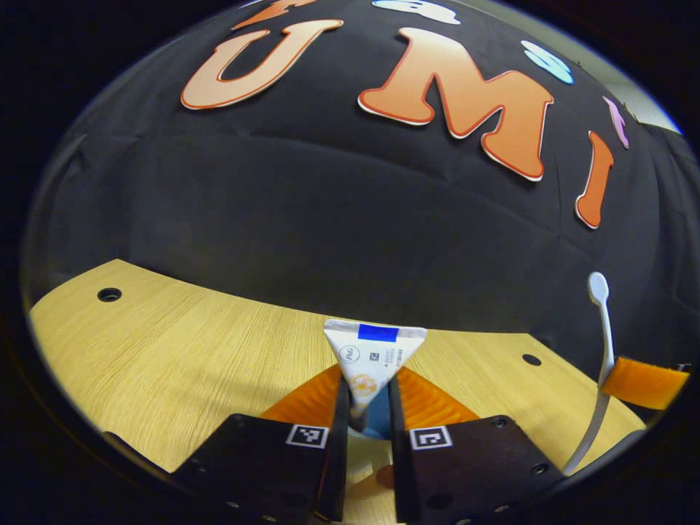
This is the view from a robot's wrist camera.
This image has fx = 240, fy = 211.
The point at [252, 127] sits 30.7 cm from the camera.
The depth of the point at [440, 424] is 7.1 cm.
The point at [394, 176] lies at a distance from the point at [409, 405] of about 35.2 cm.
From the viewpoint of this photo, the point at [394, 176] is 34.7 cm away.
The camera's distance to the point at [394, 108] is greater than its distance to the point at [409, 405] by 20.5 cm.
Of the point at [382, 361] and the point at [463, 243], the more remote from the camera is the point at [463, 243].
